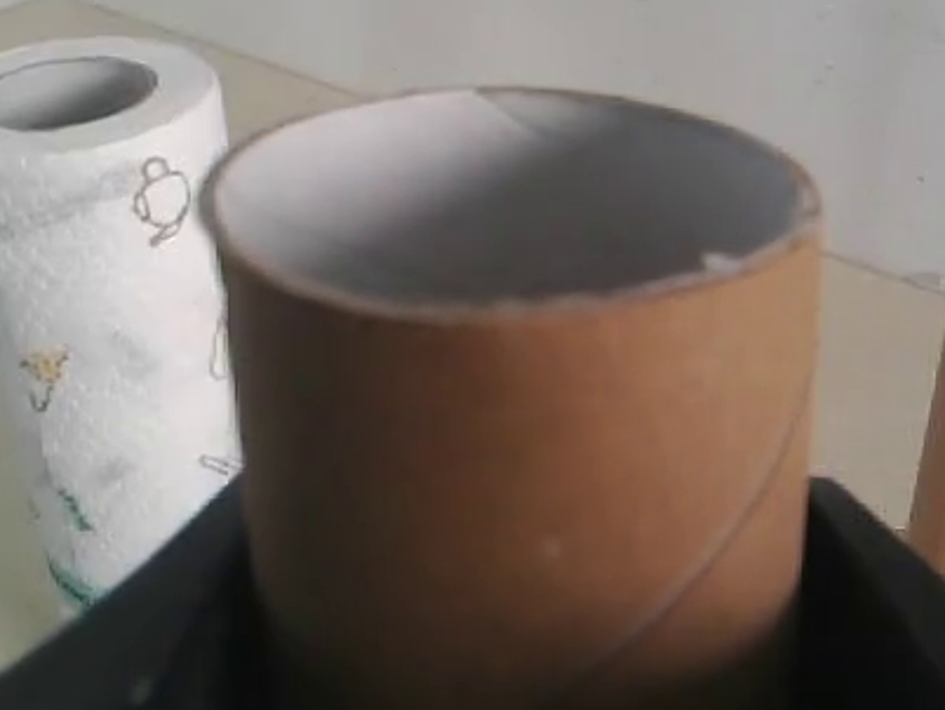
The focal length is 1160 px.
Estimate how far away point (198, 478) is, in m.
0.38
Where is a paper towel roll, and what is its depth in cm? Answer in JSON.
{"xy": [69, 149], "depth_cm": 31.0}
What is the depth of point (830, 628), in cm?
9.7
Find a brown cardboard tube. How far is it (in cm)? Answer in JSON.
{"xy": [525, 320], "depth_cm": 7.2}
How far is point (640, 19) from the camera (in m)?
0.69
